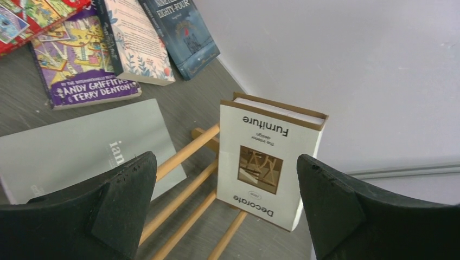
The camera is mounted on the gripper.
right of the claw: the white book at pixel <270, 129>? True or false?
true
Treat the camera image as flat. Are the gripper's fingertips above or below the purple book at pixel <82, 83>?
The gripper's fingertips appear below the purple book at pixel <82, 83> in the camera image.
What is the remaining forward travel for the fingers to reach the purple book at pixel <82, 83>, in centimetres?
19.4 centimetres forward.
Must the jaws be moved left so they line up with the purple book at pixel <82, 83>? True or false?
true
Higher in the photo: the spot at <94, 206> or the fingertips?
In the photo, the fingertips appear higher than the spot at <94, 206>.
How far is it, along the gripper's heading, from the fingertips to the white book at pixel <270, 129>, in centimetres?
Still 13.9 centimetres.
